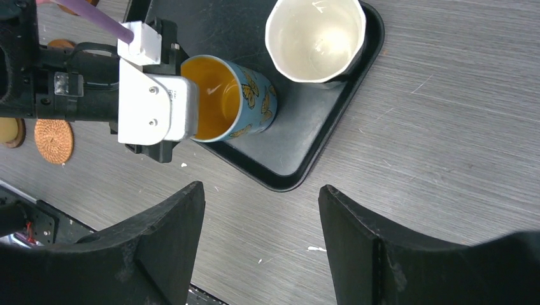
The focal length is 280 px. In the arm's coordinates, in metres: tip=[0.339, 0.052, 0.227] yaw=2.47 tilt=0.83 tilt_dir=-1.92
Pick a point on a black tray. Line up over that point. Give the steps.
Black tray: at (274, 155)
Going straight down, the gripper lands at: (315, 156)
Offset right in the image ≈ -0.059 m
Offset up in the image ≈ -0.002 m
Image right, in the arm's axes = (cos(yaw), sin(yaw)) = (cos(2.47), sin(2.47)) = (-0.783, 0.622)
Image up, in the arm's axes = (-sin(yaw), cos(yaw)) = (-0.622, -0.783)
Move = offset right × image right + offset up × image up = -0.059 × (-0.783, 0.622) + (-0.002) × (-0.622, -0.783) = (0.047, -0.035) m
Target = tip + move = (0.339, 0.052) + (0.047, -0.035) = (0.386, 0.017) m
Distance to move = √(0.047² + (-0.035)²) = 0.059 m
Lined up before the move (within 0.02 m)? 0.059 ≥ 0.02, so no
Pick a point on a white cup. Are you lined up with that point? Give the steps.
White cup: at (316, 28)
Going straight down, the gripper lands at: (315, 156)
Offset right in the image ≈ 0.009 m
Offset up in the image ≈ 0.124 m
Image right, in the arm's axes = (cos(yaw), sin(yaw)) = (cos(2.47), sin(2.47)) = (-0.783, 0.622)
Image up, in the arm's axes = (-sin(yaw), cos(yaw)) = (-0.622, -0.783)
Move = offset right × image right + offset up × image up = 0.009 × (-0.783, 0.622) + 0.124 × (-0.622, -0.783) = (-0.084, -0.091) m
Target = tip + move = (0.339, 0.052) + (-0.084, -0.091) = (0.255, -0.039) m
Distance to move = √((-0.084)² + (-0.091)²) = 0.124 m
Lined up (within 0.02 m)? 0.124 ≥ 0.02, so no
